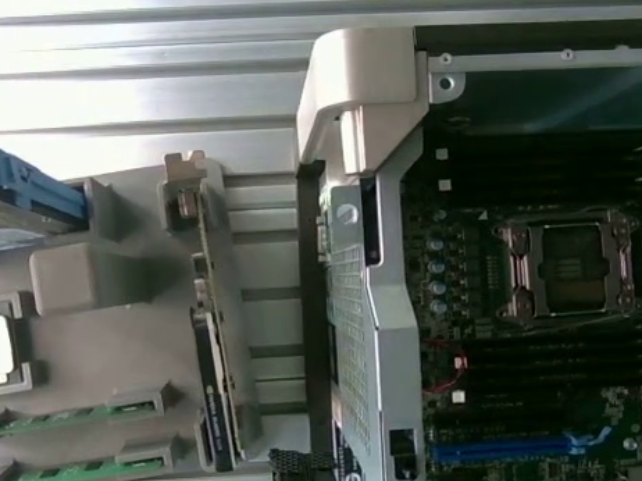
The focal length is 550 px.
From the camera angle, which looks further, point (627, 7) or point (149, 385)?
point (627, 7)

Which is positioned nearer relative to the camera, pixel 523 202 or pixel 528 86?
pixel 528 86

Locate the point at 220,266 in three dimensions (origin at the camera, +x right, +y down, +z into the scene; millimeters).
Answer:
(-68, 17, 362)

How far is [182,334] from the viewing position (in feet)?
1.184

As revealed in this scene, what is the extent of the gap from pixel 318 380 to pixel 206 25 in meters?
0.260

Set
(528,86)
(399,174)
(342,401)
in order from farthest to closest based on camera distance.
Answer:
1. (342,401)
2. (528,86)
3. (399,174)

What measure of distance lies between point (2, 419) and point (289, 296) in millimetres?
208

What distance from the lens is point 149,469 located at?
0.333 metres

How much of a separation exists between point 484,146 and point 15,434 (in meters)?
0.368

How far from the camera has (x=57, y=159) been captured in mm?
371

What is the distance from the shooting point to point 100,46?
15.00 inches

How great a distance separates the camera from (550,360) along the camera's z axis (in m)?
0.374

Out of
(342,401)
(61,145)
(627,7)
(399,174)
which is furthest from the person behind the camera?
(627,7)

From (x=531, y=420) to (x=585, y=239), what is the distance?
126mm

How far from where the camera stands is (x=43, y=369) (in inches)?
13.71

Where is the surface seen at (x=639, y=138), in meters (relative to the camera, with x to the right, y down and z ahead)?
(0.214, -0.068, 0.388)

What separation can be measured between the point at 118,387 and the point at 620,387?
0.339m

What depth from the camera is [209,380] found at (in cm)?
29.0

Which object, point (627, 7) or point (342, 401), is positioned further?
point (627, 7)

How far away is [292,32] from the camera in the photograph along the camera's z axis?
0.397m

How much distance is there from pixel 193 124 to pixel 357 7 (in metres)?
0.145

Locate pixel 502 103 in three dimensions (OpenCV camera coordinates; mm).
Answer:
(93, -70, 294)

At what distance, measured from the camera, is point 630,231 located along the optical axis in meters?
0.386
